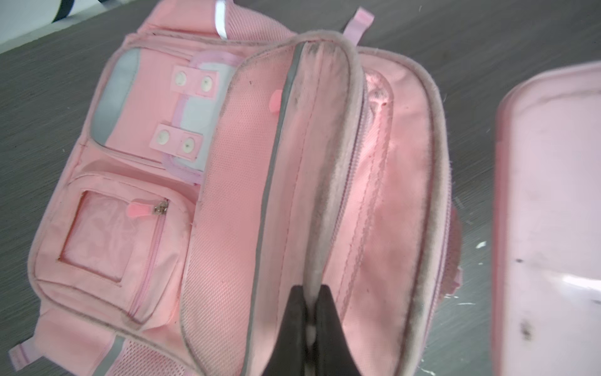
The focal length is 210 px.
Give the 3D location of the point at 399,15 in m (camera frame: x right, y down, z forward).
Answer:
(0.135, -0.227, 0.308)

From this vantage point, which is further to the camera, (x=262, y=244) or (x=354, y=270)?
(x=262, y=244)

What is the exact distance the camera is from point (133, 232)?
0.722 ft

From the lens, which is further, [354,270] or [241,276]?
[241,276]

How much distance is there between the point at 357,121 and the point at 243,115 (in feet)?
0.460

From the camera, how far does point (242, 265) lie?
177mm

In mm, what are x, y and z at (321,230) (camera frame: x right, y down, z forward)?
(6, 18, 82)

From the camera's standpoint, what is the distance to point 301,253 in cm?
9.3

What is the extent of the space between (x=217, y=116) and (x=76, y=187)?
16.6cm

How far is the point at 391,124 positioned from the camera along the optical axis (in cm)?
11.3

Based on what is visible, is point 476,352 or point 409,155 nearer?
point 409,155

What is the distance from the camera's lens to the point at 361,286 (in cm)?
10.8

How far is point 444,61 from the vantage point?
0.301 meters

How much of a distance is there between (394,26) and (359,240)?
1.061 feet

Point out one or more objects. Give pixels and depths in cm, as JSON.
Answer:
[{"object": "student bag", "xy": [227, 211], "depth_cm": 19.0}, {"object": "zip", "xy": [354, 163], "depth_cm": 8.7}]

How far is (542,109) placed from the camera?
11.7 centimetres

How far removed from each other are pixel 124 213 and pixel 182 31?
210mm

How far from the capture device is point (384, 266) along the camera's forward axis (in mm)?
104
